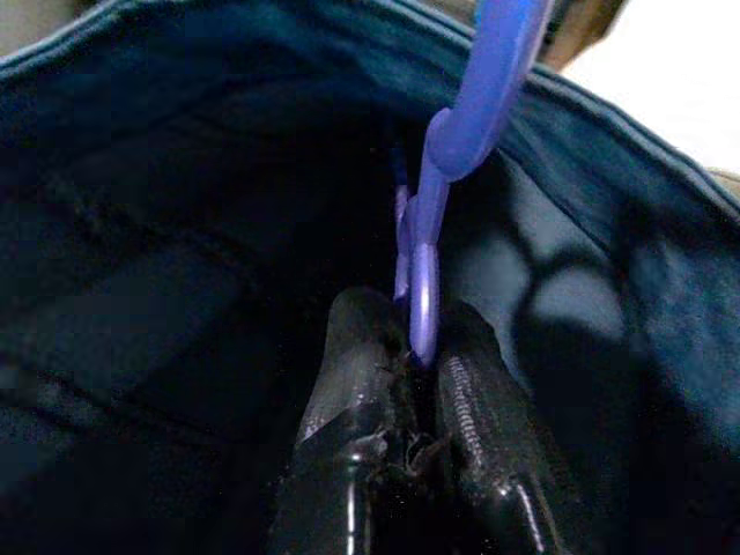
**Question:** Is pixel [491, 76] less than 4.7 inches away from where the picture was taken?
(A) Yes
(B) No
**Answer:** A

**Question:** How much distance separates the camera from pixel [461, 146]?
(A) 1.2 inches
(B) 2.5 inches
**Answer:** B

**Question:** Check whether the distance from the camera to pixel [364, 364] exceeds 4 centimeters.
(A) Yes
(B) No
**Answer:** A

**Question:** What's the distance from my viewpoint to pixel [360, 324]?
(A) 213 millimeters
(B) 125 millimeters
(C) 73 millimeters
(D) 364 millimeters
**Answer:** C

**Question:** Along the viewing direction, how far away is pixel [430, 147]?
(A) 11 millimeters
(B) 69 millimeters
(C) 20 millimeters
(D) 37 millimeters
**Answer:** B

